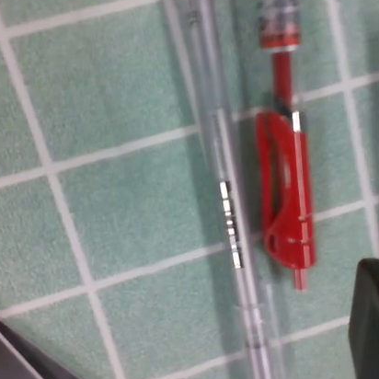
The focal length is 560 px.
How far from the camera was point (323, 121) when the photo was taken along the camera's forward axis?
17.1 cm

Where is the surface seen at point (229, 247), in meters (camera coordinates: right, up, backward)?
(0.013, -0.018, -0.174)

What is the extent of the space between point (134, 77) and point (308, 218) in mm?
66

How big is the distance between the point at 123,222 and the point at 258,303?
5.1cm

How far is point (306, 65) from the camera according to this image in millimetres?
165

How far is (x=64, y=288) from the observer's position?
0.170 metres

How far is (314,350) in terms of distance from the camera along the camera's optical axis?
0.616 feet

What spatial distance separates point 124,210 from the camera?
167 millimetres

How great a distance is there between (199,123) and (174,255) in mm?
42

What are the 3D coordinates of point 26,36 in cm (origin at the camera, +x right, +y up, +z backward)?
(-4.4, 4.2, -15.3)

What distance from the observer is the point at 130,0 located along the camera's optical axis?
0.155m

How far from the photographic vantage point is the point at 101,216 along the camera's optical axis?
0.547 ft

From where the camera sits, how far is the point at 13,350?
0.170 metres

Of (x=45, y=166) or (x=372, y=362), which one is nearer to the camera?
(x=372, y=362)

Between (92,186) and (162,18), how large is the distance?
5.2cm

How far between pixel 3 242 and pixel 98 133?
4.3 centimetres

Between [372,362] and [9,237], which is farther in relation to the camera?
[9,237]

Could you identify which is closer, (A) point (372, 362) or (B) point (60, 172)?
(A) point (372, 362)

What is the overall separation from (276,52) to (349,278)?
7.8cm

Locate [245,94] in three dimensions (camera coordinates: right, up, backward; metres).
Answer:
(0.017, 0.028, -0.165)

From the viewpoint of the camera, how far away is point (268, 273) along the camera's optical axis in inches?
7.06
